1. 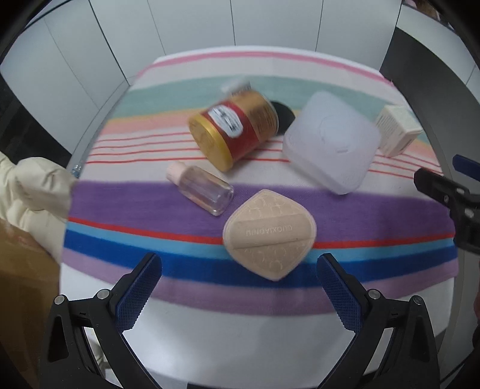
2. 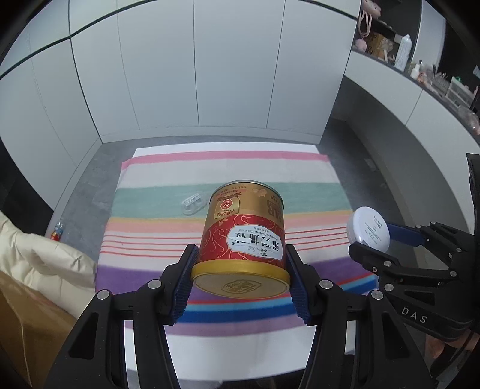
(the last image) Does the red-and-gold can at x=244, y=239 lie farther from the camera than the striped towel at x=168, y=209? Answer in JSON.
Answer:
{"estimate": false}
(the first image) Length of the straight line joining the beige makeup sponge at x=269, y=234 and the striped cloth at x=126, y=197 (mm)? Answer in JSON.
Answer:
{"estimate_mm": 148}
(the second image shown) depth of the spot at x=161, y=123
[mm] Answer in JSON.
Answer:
{"estimate_mm": 1148}
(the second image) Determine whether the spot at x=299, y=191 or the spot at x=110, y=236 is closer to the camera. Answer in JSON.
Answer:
{"estimate": "spot at x=110, y=236"}
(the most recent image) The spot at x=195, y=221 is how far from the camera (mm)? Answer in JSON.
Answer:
{"estimate_mm": 346}
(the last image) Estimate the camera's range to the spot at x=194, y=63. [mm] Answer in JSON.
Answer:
{"estimate_mm": 812}
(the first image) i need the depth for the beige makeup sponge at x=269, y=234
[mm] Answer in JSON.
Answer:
{"estimate_mm": 130}
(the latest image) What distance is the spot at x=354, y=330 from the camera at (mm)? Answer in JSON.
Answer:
{"estimate_mm": 224}
